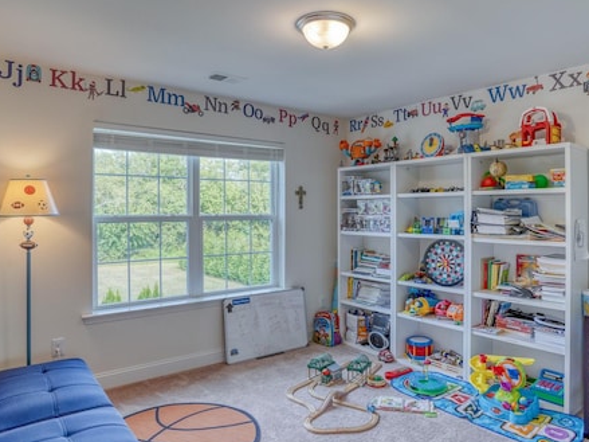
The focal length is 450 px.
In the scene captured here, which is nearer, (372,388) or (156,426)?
(156,426)

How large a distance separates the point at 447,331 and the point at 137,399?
2.53 metres

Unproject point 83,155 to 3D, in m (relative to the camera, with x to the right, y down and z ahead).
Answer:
(-1.53, -0.48, 3.36)

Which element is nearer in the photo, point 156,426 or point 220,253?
point 156,426

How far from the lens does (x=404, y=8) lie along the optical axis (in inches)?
85.9

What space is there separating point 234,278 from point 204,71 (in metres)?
1.84

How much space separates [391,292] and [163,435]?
219cm

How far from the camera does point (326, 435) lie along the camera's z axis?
269 centimetres

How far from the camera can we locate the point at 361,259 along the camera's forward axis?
4493 millimetres

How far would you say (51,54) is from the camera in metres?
2.93

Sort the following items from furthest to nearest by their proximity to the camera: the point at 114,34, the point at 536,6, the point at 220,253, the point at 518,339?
the point at 220,253
the point at 518,339
the point at 114,34
the point at 536,6

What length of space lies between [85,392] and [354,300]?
263 cm

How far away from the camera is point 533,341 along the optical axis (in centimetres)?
302

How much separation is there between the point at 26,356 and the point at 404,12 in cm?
322

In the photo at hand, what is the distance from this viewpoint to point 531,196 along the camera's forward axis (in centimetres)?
327

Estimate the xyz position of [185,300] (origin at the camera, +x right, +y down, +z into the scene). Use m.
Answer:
(-0.91, 0.66, 3.86)

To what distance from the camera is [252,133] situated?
4.11m

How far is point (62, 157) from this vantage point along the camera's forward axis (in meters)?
3.28

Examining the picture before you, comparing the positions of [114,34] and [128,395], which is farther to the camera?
[128,395]

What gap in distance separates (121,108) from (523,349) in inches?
140

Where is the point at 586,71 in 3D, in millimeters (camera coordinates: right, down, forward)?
(1990, -1013, 2947)

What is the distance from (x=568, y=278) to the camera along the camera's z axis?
2783 mm

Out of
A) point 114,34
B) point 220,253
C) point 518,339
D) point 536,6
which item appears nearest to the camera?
point 536,6
